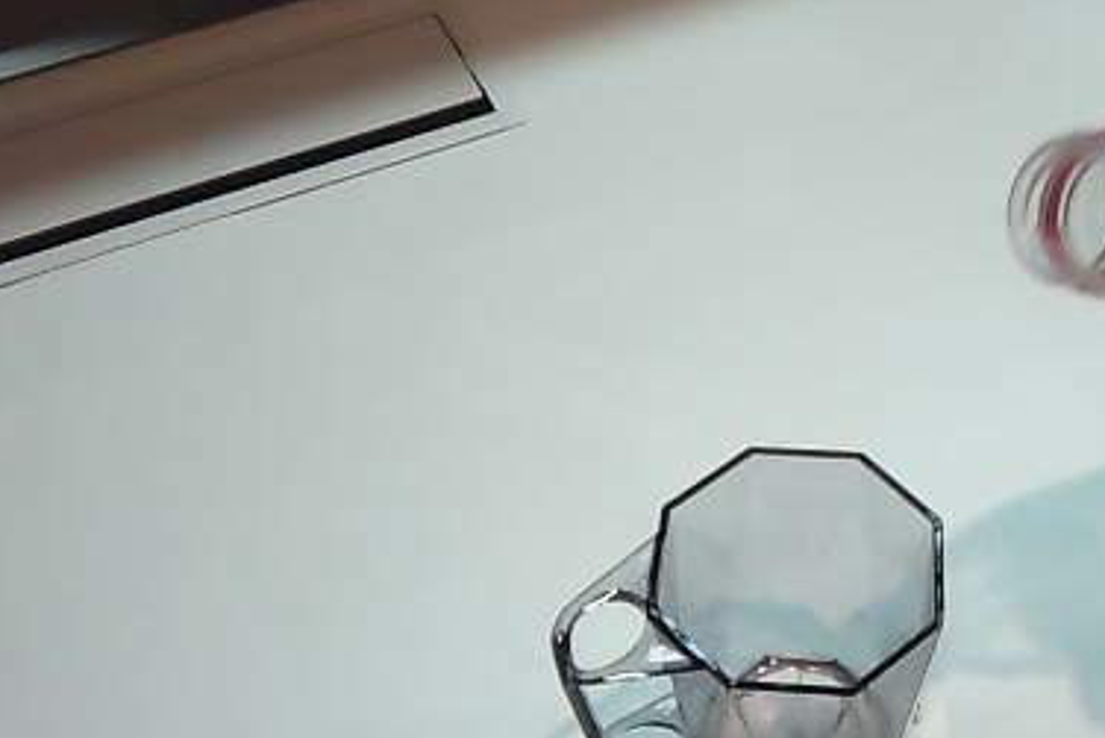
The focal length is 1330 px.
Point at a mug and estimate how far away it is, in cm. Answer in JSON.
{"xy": [786, 589], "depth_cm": 42.9}
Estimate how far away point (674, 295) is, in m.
0.565
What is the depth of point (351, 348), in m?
0.554
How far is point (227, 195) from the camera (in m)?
0.619
